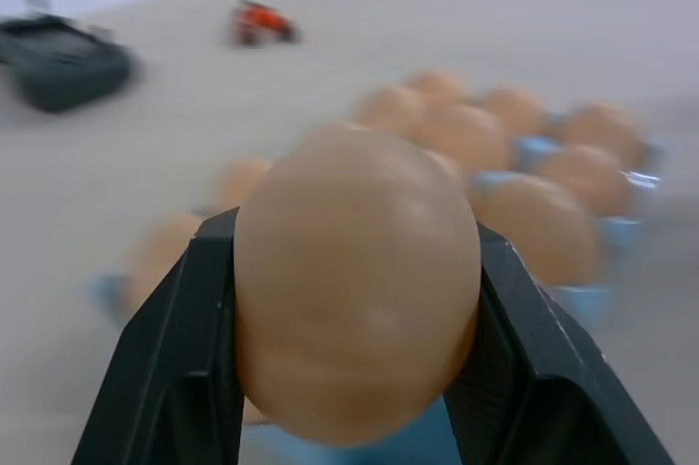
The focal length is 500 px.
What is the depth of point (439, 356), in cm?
6.7
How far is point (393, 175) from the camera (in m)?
0.07
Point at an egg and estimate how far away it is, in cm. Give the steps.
Pixel: (358, 247)
Edge pixels: (237, 288), (478, 288)
Size in the image = 478 - 237 = 241 px
Real size: about 3.3 cm
Depth = focal length * real size / size in the image = 500 * 3.3 / 241 = 6.8 cm
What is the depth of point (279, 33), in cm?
52.2
